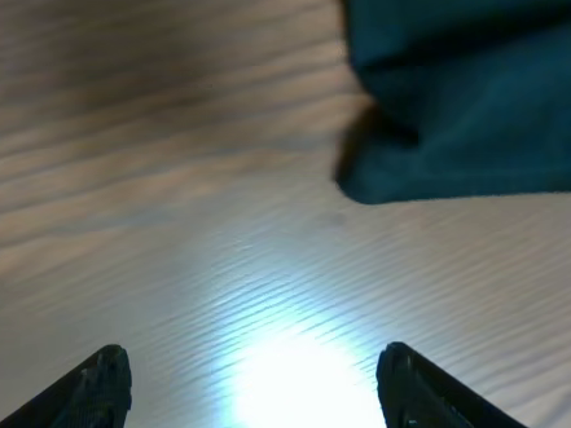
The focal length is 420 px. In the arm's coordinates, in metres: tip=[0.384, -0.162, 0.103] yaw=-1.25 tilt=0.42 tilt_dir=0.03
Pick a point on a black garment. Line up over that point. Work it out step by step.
Black garment: pixel (509, 69)
Going straight down, the gripper lands at: (224, 272)
Error right in the picture ≈ 0.144 m
Error up in the picture ≈ 0.104 m
Picture right, in the arm's axes = (cos(yaw), sin(yaw)) = (cos(-1.25), sin(-1.25)) = (0.315, -0.949)
Picture up, in the arm's axes = (-sin(yaw), cos(yaw)) = (0.949, 0.315)
Move = error right × picture right + error up × picture up = 0.144 × (0.315, -0.949) + 0.104 × (0.949, 0.315) = (0.144, -0.104) m
Goal = tip + move = (0.384, -0.162) + (0.144, -0.104) = (0.528, -0.266) m
Length of the move = √(0.144² + (-0.104)²) = 0.178 m
Lined up before the move (within 0.02 m)? 0.178 ≥ 0.02, so no
